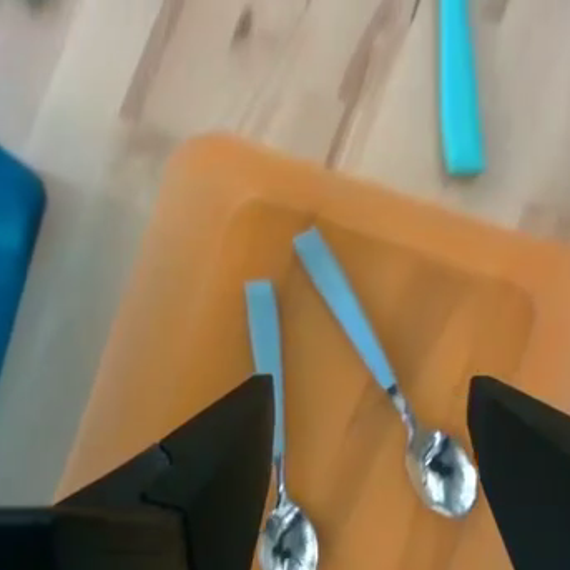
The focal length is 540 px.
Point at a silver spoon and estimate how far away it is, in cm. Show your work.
Location: (442, 474)
Opposite edges: (294, 238), (466, 512)
Size in the image = √((466 − 294)² + (512 − 238)²) = 324 px
Real size ≈ 16.0 cm
Distance = focal length × real size ÷ size in the image = 540 × 16.0 ÷ 324 = 26.7 cm
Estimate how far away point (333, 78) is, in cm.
28.4
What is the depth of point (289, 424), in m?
0.278
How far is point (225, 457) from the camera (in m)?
0.071
